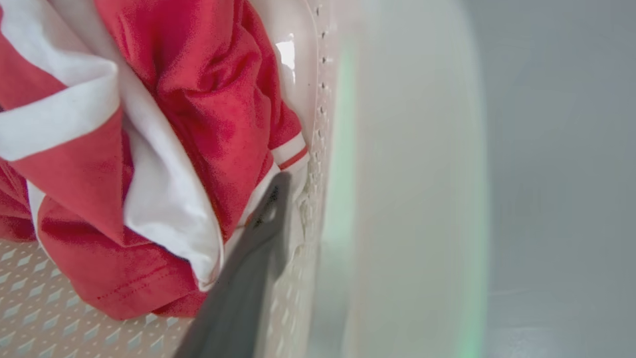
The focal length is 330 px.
What's the camera depth reading for the spot at pixel [172, 283], in inches? Number only. -> 7.9
Find the distance between the spot at pixel [197, 197] and the camera. Report lengths in inches. Number only. -> 6.3
Estimate the true distance between the spot at pixel [208, 150] and the spot at pixel [236, 82]. Report lengths in inches. Number only. -> 1.6
Where along the depth axis is the spot at pixel [118, 311], counting from the camera, in inches? Number only. -> 7.8
The spot at pixel [236, 82] — depth, in inches? Number only. -> 6.7
The spot at pixel [225, 177] is less than 3 inches from camera, true? -> No.
